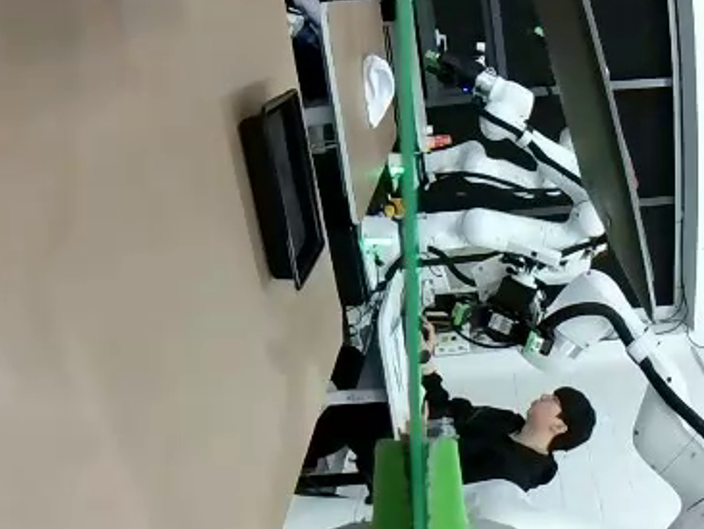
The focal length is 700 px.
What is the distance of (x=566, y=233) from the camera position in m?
2.129

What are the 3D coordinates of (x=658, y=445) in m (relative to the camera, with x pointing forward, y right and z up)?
(0.938, 0.450, -0.267)

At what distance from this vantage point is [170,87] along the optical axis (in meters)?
0.500

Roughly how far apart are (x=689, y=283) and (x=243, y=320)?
477.9 cm

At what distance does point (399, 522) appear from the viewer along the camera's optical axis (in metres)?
0.116

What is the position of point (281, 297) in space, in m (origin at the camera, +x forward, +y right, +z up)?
(0.727, -0.074, -0.034)

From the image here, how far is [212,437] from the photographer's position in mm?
514

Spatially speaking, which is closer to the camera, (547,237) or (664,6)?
(547,237)

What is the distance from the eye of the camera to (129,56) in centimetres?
44.1

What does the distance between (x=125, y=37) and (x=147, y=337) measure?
0.198 m

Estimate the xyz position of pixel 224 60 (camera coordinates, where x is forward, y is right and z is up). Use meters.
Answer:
(0.613, -0.119, 0.185)

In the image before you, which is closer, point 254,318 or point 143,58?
point 143,58

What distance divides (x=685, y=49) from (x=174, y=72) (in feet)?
14.223

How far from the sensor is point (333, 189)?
1.807 meters

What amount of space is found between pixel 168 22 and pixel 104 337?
0.832 feet

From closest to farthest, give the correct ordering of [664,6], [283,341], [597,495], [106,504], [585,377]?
[106,504] < [283,341] < [597,495] < [664,6] < [585,377]

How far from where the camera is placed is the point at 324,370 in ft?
2.813

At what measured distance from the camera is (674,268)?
4.818 meters

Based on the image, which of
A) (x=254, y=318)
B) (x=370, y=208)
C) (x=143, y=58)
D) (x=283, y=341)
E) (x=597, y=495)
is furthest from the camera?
(x=597, y=495)

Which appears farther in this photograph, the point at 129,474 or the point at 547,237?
the point at 547,237

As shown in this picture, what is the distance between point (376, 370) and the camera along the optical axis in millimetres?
2232

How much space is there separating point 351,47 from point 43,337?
5.812 feet

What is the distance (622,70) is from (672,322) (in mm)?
1935
